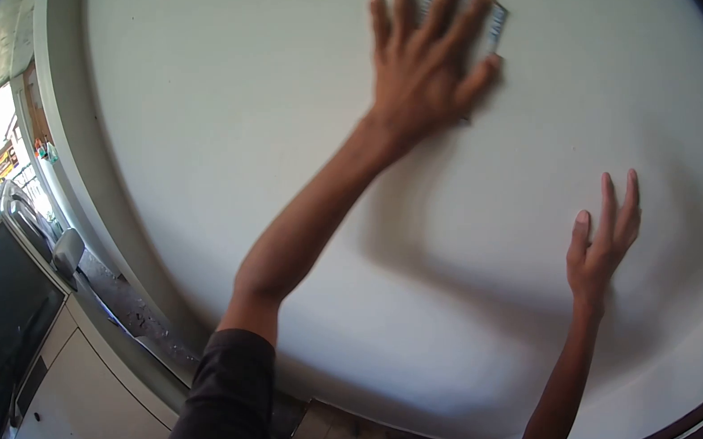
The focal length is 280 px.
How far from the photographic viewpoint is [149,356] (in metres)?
0.84

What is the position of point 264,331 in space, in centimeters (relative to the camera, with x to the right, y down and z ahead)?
(-8.8, 11.2, 25.2)

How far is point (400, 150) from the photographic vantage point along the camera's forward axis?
24.9cm

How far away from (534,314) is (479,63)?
0.36m

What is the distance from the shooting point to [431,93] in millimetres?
220

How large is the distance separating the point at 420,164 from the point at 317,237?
13.9 cm

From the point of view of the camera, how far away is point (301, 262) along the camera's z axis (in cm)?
29.3

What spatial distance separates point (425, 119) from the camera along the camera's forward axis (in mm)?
232

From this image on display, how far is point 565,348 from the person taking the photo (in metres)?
0.26

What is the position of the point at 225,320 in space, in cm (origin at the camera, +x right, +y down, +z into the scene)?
(-13.3, 10.6, 25.5)

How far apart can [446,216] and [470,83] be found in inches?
6.52

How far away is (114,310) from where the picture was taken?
1919 millimetres

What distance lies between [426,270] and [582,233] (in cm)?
22.4

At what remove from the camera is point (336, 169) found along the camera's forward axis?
0.26 meters

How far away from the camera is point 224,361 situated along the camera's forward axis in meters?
0.20

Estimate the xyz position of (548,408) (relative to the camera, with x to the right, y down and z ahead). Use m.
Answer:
(0.276, 0.252, 0.236)
